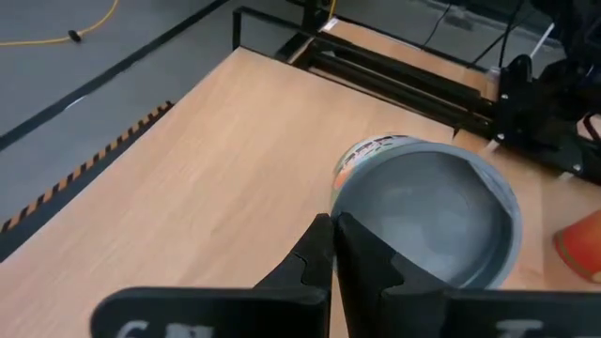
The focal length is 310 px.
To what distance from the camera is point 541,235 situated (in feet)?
1.219

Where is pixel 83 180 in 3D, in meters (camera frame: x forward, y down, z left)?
(1.265, 0.036, 0.925)

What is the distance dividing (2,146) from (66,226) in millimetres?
1668

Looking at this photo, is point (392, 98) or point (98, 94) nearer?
point (392, 98)

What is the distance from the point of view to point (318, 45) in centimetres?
51.3

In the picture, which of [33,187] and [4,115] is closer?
[33,187]

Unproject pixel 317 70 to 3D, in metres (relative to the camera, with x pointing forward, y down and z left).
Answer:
(0.502, -0.167, -0.024)

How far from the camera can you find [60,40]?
1786 mm

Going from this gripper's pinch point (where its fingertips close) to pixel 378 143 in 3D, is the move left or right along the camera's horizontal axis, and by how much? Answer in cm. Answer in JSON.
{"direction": "right", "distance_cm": 1.9}

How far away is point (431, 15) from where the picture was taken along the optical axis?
2672 millimetres

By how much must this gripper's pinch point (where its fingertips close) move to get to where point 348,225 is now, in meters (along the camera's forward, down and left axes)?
(-0.017, -0.003, -0.004)

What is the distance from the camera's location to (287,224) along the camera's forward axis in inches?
6.81

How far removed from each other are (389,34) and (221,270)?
2.589 m

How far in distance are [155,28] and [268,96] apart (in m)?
2.189

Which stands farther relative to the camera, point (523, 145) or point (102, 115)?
point (102, 115)

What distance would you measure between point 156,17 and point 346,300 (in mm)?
2497

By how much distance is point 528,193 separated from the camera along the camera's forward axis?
1.341 feet

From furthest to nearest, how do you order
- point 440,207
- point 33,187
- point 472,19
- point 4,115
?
point 472,19, point 4,115, point 33,187, point 440,207

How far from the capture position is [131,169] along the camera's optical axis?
0.179 metres

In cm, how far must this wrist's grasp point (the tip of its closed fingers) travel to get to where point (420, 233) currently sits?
3.8

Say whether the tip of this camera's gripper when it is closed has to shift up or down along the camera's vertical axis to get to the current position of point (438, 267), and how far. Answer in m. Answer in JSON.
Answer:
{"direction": "down", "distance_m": 0.018}

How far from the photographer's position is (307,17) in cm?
211.7

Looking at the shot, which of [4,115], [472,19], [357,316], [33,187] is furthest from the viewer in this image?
[472,19]

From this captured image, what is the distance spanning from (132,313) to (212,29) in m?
2.354

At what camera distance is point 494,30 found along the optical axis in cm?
266.8

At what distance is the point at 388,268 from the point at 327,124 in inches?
6.67

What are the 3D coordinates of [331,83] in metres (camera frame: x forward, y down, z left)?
(0.256, -0.075, -0.024)
